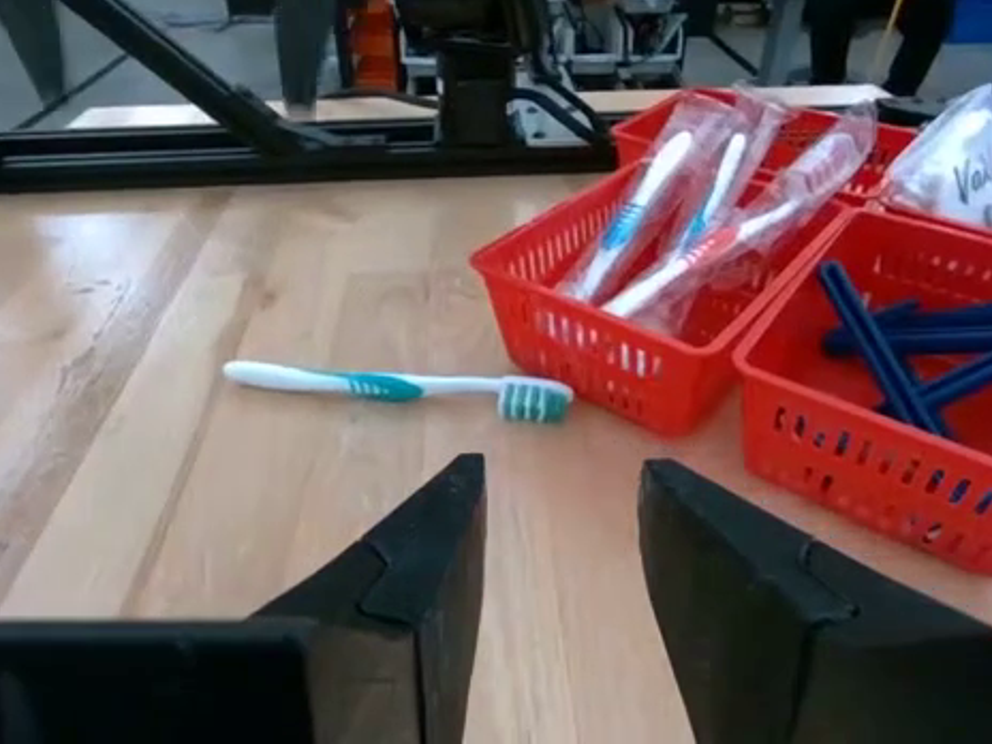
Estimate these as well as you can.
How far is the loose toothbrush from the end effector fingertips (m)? 0.202
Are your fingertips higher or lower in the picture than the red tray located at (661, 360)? lower
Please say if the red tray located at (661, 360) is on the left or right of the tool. right
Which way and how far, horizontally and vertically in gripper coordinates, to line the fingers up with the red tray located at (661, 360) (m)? right: 0.052; down: 0.034
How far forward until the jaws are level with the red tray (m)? 0.144
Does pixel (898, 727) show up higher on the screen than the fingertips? no
